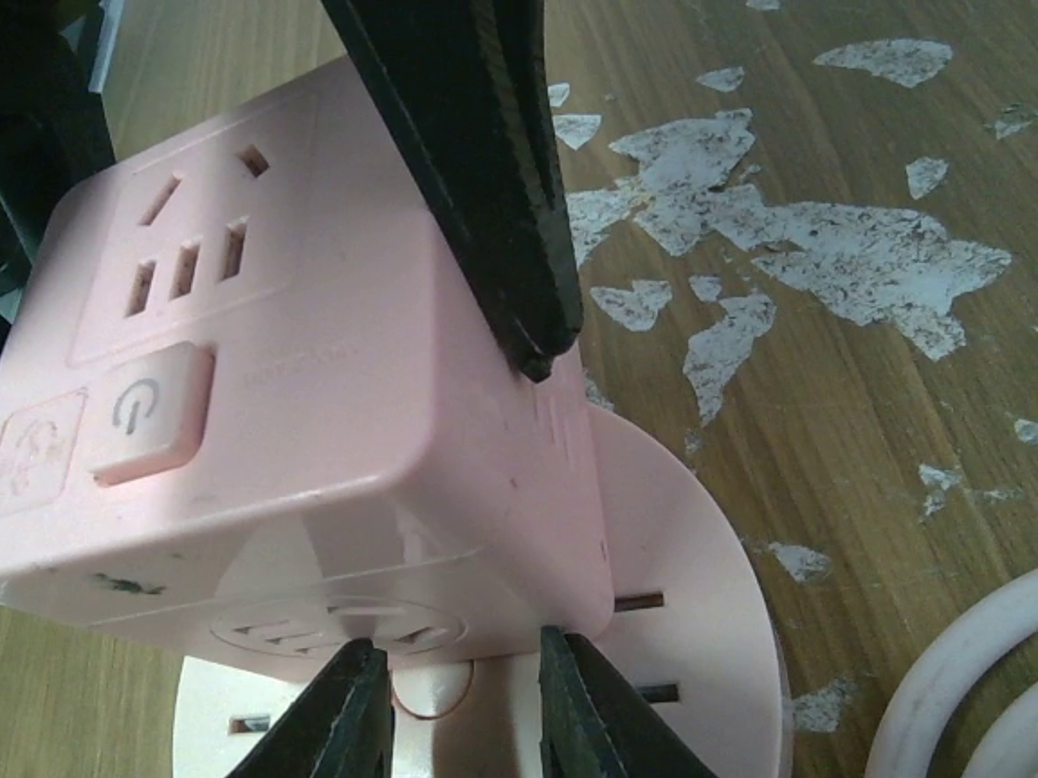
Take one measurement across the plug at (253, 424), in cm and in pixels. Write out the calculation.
True size ≈ 7.8 cm
Opposite edges: (215, 120), (286, 677)
Apparent size = sqrt((286 - 215)^2 + (677 - 120)^2) = 562 px
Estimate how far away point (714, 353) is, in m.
0.143
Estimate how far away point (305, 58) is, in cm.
26.3
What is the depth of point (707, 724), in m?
0.093
